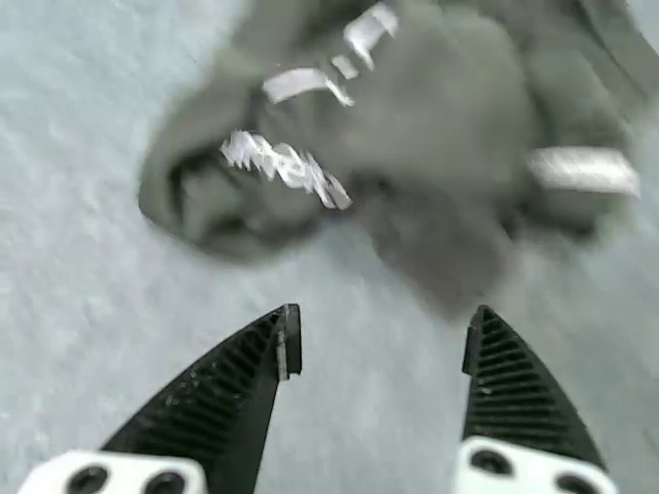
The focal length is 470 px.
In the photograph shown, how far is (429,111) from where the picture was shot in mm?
228

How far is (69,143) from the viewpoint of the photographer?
0.841 feet

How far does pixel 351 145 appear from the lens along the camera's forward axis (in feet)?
0.769

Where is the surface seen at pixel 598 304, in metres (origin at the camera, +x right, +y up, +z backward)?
(0.140, -0.031, -0.234)

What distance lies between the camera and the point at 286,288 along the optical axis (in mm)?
247

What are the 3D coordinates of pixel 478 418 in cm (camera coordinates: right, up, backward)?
(3.0, -3.3, -8.7)

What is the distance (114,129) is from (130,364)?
0.420 feet

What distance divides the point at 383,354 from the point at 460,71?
0.146m

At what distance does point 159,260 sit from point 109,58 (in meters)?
0.112

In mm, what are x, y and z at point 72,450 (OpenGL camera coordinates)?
(-136, -115, -259)

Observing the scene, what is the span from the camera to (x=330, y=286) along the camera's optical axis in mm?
245

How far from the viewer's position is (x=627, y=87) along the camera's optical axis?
0.236m

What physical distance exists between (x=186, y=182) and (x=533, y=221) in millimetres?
182

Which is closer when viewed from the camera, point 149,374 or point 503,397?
point 503,397

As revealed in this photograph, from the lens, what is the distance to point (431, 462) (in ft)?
0.796

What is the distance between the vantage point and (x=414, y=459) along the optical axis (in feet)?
0.799

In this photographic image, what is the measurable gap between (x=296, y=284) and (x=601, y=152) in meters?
0.167

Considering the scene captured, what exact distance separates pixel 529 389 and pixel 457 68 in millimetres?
175

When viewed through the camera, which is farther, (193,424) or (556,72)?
(556,72)

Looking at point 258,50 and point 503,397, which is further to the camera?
point 258,50

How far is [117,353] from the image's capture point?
0.256 metres
